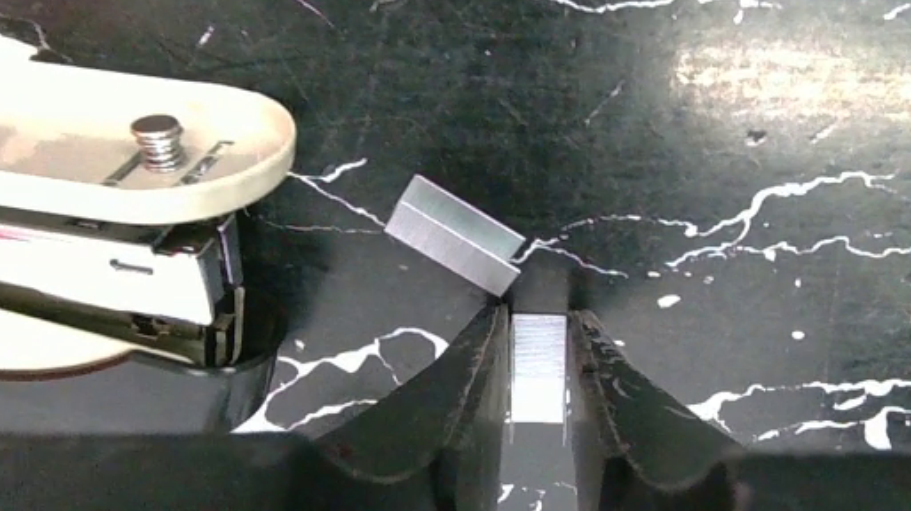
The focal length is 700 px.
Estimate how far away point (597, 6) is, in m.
0.119
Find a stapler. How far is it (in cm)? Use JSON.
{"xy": [114, 178], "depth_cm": 10.8}
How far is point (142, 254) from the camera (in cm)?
11.9
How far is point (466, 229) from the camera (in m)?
0.133
